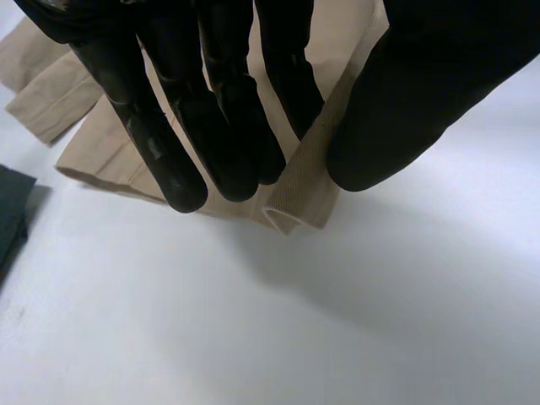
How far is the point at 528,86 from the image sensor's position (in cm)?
19.7

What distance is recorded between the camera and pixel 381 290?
0.175 metres

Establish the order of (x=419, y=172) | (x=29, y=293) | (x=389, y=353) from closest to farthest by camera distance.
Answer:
(x=389, y=353), (x=419, y=172), (x=29, y=293)

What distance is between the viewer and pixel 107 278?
0.753 ft

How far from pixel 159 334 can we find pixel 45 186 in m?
0.181

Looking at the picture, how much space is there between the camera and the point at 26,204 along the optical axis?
0.282m

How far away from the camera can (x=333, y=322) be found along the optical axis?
176mm

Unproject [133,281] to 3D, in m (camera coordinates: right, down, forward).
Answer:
(-0.092, 0.051, 0.222)

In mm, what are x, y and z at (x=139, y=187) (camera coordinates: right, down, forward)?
(-102, -14, 257)

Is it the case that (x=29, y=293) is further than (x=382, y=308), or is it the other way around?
(x=29, y=293)

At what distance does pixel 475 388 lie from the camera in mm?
150

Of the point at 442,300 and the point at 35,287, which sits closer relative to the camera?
the point at 442,300

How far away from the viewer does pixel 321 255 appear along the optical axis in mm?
190

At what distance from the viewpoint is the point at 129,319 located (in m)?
0.210

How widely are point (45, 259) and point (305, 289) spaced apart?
20.4 centimetres

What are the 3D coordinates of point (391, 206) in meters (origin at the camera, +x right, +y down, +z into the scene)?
(0.069, 0.001, 0.190)

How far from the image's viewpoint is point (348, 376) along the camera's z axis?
6.47 inches

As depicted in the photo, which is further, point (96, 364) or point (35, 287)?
point (35, 287)

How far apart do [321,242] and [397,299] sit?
0.166 ft

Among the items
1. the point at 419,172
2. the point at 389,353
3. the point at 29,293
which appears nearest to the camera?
the point at 389,353

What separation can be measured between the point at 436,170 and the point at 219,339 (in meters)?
0.159

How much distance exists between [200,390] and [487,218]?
0.181 metres
